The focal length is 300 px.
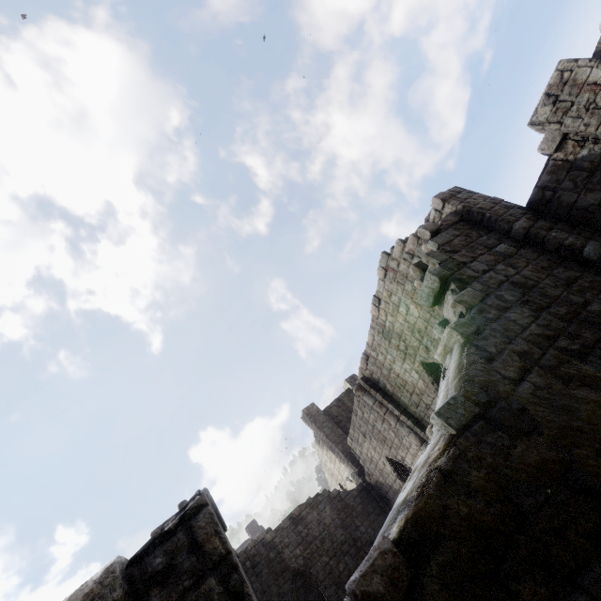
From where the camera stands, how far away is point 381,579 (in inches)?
103

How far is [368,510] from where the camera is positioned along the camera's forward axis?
19.8 meters

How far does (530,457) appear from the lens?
3430 millimetres

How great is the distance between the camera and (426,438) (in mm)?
13141

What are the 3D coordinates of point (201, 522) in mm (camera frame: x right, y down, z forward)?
(-865, 1939, 2623)

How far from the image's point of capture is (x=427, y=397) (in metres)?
12.5

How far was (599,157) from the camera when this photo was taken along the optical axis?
675 cm

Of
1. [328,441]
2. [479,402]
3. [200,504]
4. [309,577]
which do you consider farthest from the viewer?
[328,441]

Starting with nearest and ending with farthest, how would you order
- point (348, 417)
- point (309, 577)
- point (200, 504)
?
1. point (200, 504)
2. point (309, 577)
3. point (348, 417)

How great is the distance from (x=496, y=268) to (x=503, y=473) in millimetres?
4528

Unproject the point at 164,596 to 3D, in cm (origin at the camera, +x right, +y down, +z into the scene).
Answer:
(-103, 224, 227)

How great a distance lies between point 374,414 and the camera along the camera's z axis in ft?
53.7

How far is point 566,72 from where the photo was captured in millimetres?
6578

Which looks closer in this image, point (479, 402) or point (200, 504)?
point (200, 504)

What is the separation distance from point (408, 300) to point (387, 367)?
412 centimetres

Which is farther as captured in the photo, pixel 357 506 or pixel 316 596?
pixel 316 596

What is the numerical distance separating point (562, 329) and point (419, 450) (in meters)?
11.7

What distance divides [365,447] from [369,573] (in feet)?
58.2

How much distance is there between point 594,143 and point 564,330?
16.0 ft

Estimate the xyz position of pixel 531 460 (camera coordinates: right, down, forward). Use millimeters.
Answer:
(2610, 1813, 3402)

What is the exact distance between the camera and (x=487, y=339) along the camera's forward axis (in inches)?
193

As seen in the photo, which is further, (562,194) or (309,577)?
(309,577)

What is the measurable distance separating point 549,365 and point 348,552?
64.8 feet
